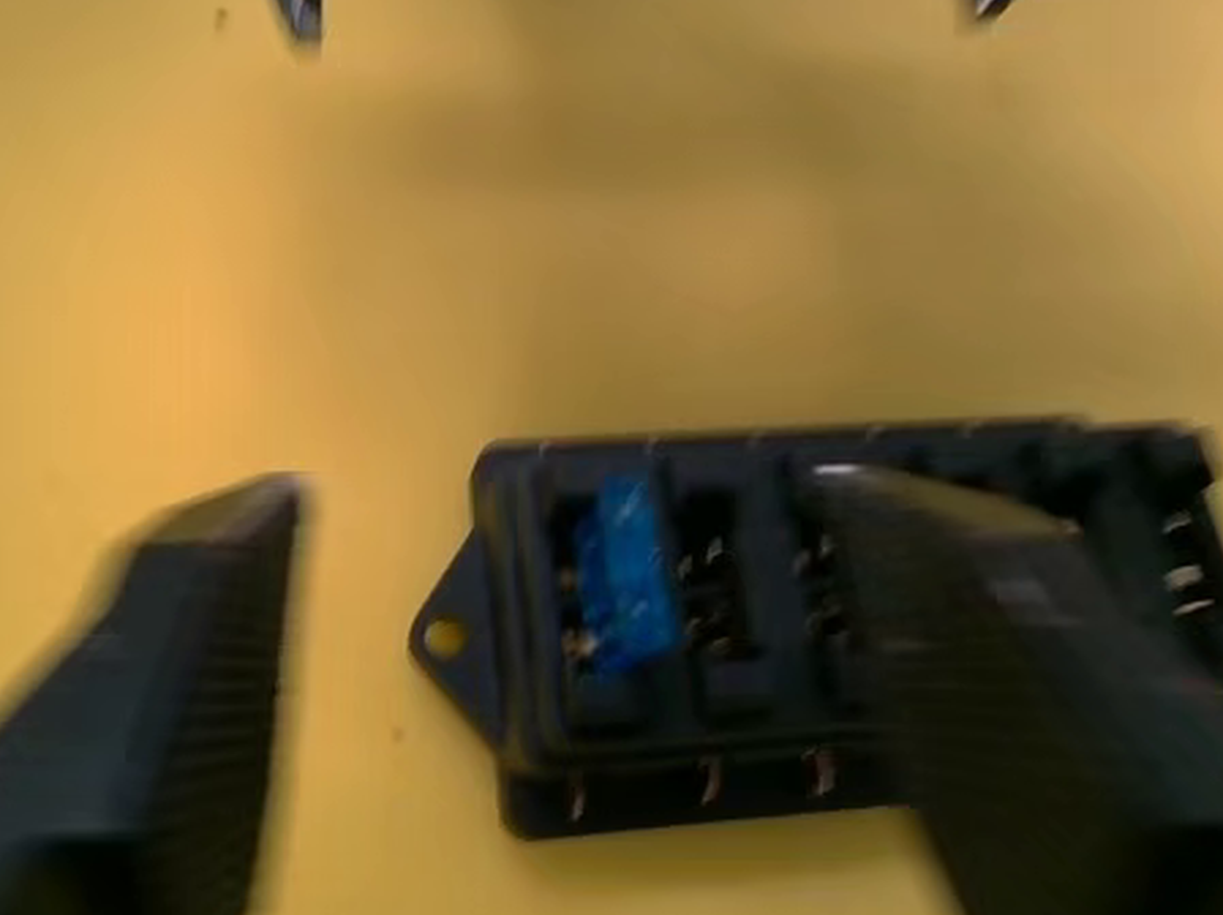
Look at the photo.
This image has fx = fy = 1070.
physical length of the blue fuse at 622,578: 21 millimeters
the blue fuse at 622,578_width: 11 millimeters
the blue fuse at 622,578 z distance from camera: 122 millimeters
